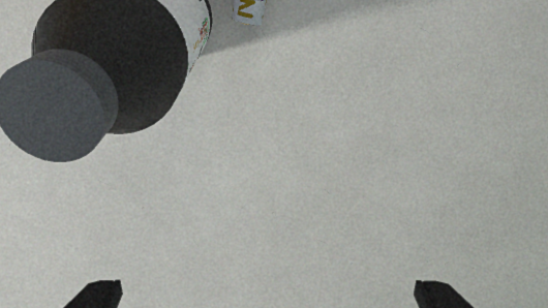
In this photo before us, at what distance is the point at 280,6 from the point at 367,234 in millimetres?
184

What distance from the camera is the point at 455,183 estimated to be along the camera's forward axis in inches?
12.54

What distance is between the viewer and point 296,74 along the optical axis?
0.28 meters

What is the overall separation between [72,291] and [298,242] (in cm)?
19.6

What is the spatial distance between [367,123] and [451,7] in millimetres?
87

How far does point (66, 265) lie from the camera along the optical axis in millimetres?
344

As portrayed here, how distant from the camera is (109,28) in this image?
0.443 ft

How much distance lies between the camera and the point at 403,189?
32.0 cm

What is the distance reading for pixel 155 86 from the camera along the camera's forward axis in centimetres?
14.8

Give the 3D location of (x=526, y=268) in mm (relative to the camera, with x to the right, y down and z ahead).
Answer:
(204, 92, 356)

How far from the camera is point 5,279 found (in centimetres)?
35.0

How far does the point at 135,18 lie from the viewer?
14.4 centimetres

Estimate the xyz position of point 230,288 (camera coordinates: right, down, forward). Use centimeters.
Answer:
(-3.7, 11.3, 36.0)

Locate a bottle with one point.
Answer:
(119, 56)
